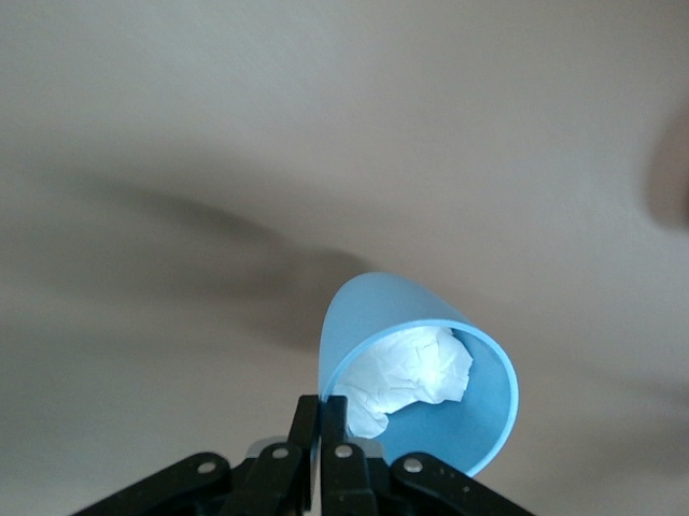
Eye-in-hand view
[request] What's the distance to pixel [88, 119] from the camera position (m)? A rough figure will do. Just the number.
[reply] 0.24
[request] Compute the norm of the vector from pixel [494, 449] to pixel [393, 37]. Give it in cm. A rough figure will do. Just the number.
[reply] 24
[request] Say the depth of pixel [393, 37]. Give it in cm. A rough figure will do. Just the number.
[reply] 27
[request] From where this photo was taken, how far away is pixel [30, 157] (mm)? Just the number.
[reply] 238
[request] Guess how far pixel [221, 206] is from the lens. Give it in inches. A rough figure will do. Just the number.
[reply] 11
